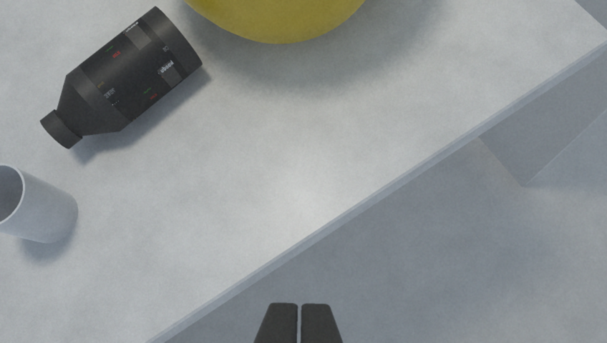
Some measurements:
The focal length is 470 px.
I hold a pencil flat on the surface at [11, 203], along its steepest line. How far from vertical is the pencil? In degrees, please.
About 1°.

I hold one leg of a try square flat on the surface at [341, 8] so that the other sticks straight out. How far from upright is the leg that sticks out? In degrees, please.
About 75°.

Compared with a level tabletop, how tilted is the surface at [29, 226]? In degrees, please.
About 90°.

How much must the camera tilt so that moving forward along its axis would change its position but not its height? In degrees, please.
About 70°.

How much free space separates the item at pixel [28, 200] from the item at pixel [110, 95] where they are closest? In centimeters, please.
About 2.9cm.

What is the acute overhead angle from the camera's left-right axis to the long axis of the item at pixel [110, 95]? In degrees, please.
About 41°.

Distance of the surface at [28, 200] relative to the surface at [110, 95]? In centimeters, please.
About 9.3cm.

